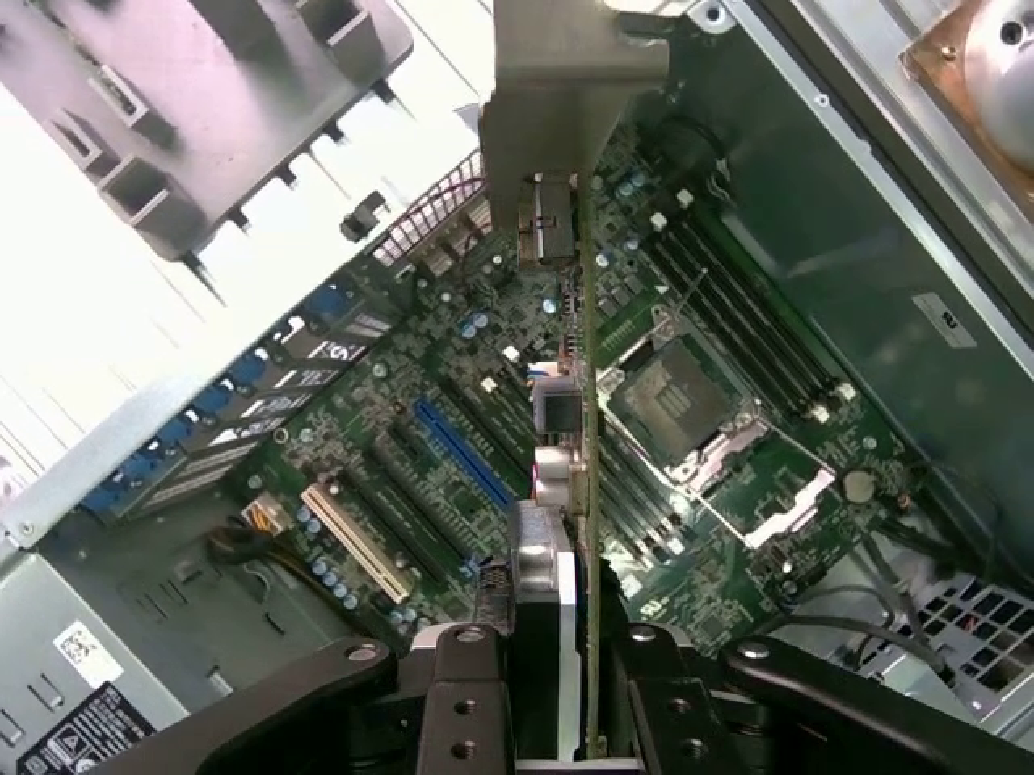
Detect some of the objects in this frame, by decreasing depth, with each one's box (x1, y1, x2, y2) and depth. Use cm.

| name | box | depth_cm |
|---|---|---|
| copper metal heatsink | [902, 0, 1034, 220] | 39.3 |
| gray metal panel | [777, 536, 937, 660] | 39.3 |
| gray metal panel | [0, 0, 414, 258] | 38.3 |
| gray metal panel | [879, 652, 976, 723] | 30.6 |
| gray metal panel | [675, 3, 1034, 562] | 28.1 |
| gray metal panel | [40, 496, 349, 710] | 27.3 |

